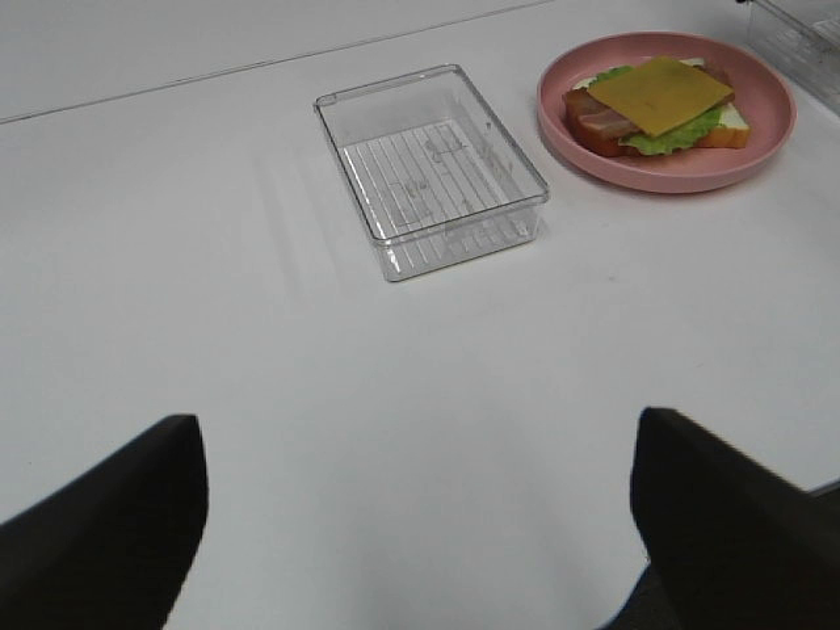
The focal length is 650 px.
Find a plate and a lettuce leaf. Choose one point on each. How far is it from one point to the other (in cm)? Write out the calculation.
Plate: at (765, 104), depth ≈ 55.9 cm
Lettuce leaf: at (687, 134), depth ≈ 52.5 cm
Offset across the image ≈ 8.7 cm
Depth offset = 55.9 - 52.5 = 3.4 cm
Total distance = sqrt(offset across the image^2 + depth offset^2) = sqrt(8.7^2 + 3.4^2) = 9.3 cm
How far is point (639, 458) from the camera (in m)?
0.118
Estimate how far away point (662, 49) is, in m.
0.620
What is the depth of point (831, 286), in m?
0.450
